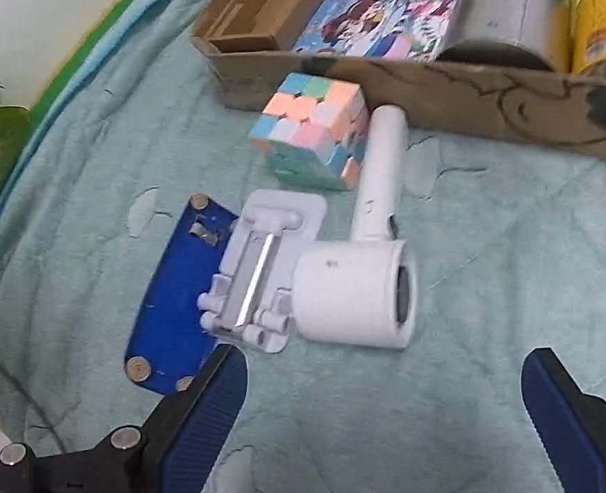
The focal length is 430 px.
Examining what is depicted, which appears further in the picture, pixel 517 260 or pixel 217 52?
pixel 217 52

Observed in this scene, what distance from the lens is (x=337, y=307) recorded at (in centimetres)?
19.5

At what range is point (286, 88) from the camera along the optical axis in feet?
0.893

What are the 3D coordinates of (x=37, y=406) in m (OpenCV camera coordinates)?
(-0.236, 0.136, 0.299)

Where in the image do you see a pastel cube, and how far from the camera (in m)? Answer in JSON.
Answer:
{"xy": [313, 129], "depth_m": 0.247}

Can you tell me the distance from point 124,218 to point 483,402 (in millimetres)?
306

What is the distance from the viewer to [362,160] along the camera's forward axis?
259 mm

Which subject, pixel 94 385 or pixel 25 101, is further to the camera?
pixel 25 101

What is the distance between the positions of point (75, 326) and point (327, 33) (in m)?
0.311

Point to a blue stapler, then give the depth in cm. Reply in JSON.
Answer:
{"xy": [176, 300], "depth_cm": 25.4}

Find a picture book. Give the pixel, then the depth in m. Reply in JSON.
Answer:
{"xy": [394, 3], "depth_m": 0.298}

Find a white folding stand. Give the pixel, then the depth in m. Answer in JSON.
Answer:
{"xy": [259, 270], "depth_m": 0.259}

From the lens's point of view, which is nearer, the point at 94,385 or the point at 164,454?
the point at 164,454

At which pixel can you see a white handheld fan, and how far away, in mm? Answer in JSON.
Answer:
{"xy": [369, 266], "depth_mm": 194}

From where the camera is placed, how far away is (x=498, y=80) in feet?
0.672

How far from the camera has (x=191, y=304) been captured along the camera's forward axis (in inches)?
10.23

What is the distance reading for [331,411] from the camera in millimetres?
221

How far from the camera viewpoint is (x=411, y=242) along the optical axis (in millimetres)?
246

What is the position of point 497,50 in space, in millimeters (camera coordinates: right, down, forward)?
(102, -107, 197)

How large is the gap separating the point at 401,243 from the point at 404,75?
0.111 m

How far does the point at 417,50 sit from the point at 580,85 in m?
0.122

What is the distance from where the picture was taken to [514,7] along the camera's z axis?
19.8cm
